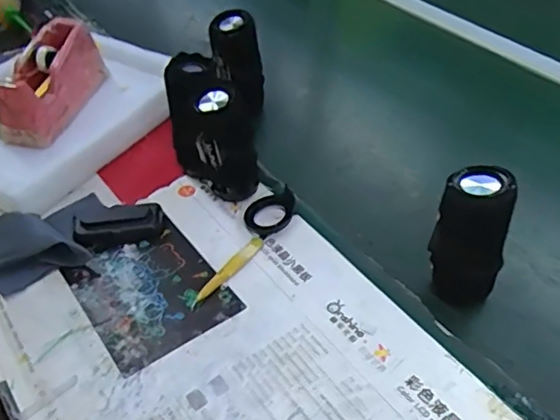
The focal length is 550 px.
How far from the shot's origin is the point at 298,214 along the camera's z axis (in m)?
0.664

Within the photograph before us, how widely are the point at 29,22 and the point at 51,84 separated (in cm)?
48.5

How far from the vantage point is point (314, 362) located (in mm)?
537

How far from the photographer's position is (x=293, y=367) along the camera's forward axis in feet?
1.752

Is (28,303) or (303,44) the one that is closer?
(28,303)

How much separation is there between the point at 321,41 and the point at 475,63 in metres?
0.736

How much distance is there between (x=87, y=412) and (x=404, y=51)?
0.946m

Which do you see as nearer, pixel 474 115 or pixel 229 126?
pixel 229 126

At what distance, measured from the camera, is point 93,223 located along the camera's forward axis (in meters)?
0.666

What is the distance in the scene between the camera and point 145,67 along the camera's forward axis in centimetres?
93.4

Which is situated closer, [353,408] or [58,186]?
[353,408]

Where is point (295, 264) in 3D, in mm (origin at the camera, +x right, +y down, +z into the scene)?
(18, 63, 631)

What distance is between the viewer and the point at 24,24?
1.174 metres

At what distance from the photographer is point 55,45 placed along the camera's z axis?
2.750 feet

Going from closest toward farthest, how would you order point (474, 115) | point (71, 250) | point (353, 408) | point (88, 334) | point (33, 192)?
1. point (353, 408)
2. point (88, 334)
3. point (71, 250)
4. point (33, 192)
5. point (474, 115)

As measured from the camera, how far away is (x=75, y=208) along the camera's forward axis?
0.701 m

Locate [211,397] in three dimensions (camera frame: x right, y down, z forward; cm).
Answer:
(-6.5, 18.0, 51.3)

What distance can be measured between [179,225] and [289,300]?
0.178 metres

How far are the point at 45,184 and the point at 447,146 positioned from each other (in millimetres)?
624

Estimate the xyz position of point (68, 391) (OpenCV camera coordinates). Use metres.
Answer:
(-0.208, 0.179, 0.524)

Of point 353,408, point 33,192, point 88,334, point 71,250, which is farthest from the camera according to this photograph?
point 33,192

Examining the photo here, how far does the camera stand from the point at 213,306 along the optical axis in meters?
0.593

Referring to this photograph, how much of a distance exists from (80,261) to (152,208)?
10.7 cm
